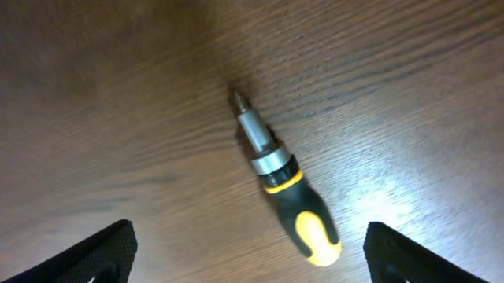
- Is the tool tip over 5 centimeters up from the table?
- Yes.
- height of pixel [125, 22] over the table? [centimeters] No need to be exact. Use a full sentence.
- Measured up from the table, pixel [125, 22] is at 0 centimeters.
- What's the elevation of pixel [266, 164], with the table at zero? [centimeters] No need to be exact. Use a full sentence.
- Measured up from the table, pixel [266, 164] is at 2 centimeters.
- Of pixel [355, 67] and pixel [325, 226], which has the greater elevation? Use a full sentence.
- Of pixel [355, 67] and pixel [325, 226], pixel [325, 226] is higher.
